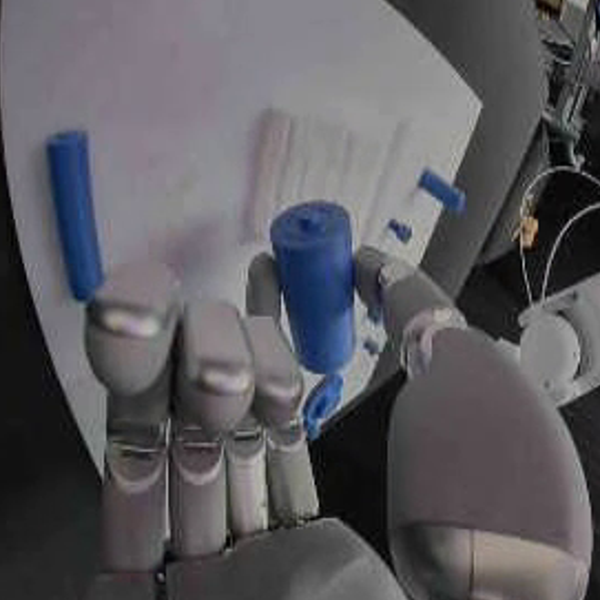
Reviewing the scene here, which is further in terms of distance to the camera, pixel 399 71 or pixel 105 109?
pixel 399 71

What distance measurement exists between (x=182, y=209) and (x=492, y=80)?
1.127 feet

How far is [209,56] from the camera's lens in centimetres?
10.4

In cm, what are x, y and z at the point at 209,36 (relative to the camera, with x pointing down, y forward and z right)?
(-8.3, 9.9, -3.6)

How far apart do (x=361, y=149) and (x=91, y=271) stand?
164 mm

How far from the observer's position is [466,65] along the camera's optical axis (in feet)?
0.720

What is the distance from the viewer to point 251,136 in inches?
5.30

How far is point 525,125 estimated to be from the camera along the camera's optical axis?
431mm

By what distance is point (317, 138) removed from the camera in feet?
0.528

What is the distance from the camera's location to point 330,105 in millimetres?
154

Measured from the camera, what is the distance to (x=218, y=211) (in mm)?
143

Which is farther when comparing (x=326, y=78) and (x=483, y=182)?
(x=483, y=182)

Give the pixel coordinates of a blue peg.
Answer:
[317, 284]

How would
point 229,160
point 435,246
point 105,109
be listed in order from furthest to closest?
point 435,246 → point 229,160 → point 105,109

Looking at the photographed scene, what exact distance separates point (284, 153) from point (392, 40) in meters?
0.093

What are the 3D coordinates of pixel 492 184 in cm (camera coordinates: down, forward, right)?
(-17.2, 44.9, 33.2)

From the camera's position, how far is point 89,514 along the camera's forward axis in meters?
0.170

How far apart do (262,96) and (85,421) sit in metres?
0.163
